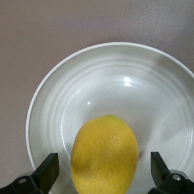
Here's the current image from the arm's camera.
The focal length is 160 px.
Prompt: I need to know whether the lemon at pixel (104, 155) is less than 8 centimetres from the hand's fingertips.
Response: Yes.

